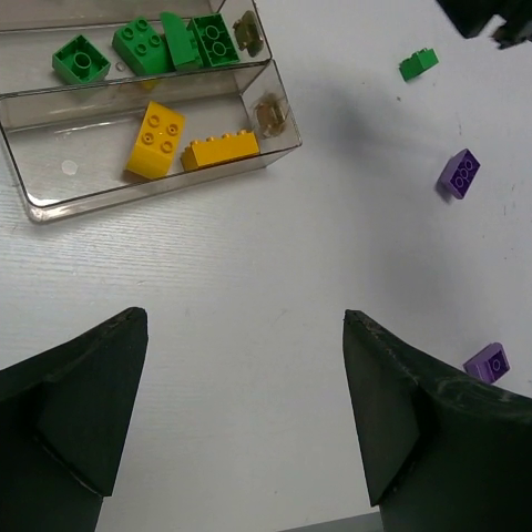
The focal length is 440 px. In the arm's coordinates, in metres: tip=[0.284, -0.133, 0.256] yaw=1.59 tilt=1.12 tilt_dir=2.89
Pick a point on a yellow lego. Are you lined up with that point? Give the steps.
Yellow lego: at (162, 124)
Spot straight below the gripper: (112, 333)
Error right in the image ≈ 0.020 m
Error up in the image ≈ 0.168 m
Image right, in the arm's axes = (cos(yaw), sin(yaw)) = (cos(1.59), sin(1.59)) = (-0.019, 1.000)
Image up, in the arm's axes = (-sin(yaw), cos(yaw)) = (-1.000, -0.019)
Move = error right × image right + error up × image up = 0.020 × (-0.019, 1.000) + 0.168 × (-1.000, -0.019) = (-0.168, 0.017) m
New position = tip + move = (0.284, -0.133) + (-0.168, 0.017) = (0.116, -0.116) m
Length of the move = √((-0.168)² + 0.017²) = 0.169 m
Lined up (within 0.02 m)? 0.169 ≥ 0.02, so no
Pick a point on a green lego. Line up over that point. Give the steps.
Green lego: at (79, 61)
Spot straight below the gripper: (112, 333)
Error right in the image ≈ -0.044 m
Error up in the image ≈ 0.220 m
Image right, in the arm's axes = (cos(yaw), sin(yaw)) = (cos(1.59), sin(1.59)) = (-0.019, 1.000)
Image up, in the arm's axes = (-sin(yaw), cos(yaw)) = (-1.000, -0.019)
Move = error right × image right + error up × image up = -0.044 × (-0.019, 1.000) + 0.220 × (-1.000, -0.019) = (-0.219, -0.048) m
New position = tip + move = (0.284, -0.133) + (-0.219, -0.048) = (0.065, -0.181) m
Length of the move = √((-0.219)² + (-0.048)²) = 0.224 m
Lined up to begin with (within 0.02 m)? 0.224 ≥ 0.02, so no
